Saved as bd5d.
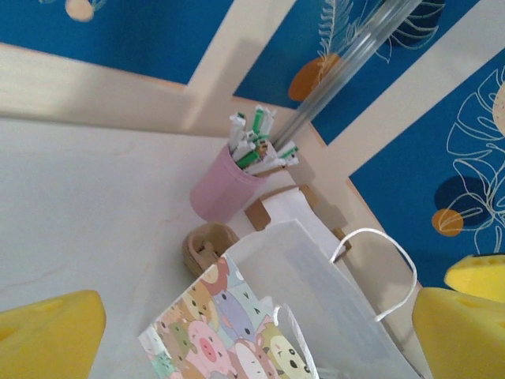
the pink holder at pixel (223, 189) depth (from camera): 577 mm.
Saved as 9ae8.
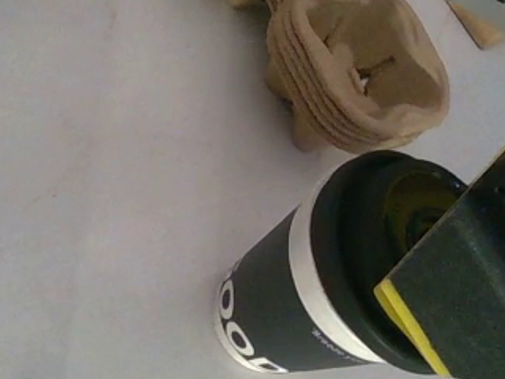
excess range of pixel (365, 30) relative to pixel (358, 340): 185 mm.
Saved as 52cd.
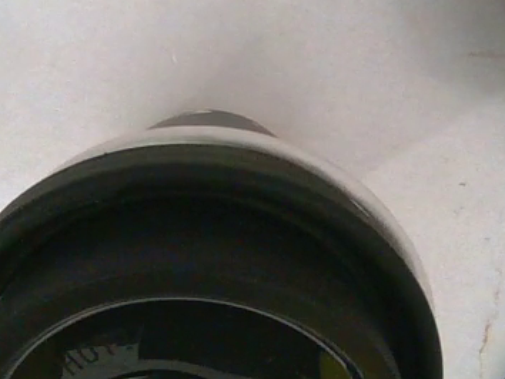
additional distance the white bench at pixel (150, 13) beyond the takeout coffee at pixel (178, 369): 112 mm.
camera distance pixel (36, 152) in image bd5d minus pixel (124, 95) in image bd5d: -99 mm.
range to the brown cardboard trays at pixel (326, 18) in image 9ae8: 384 mm.
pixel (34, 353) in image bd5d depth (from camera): 67 mm.
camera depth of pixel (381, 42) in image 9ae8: 408 mm.
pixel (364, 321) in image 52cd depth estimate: 79 mm.
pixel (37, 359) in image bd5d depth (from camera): 68 mm.
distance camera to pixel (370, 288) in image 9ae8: 218 mm.
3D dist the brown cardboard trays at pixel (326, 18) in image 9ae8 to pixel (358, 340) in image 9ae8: 225 mm.
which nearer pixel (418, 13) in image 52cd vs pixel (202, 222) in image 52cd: Pixel (202, 222) in image 52cd.
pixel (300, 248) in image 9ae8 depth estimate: 237 mm.
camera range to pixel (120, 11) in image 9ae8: 375 mm.
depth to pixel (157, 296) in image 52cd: 71 mm.
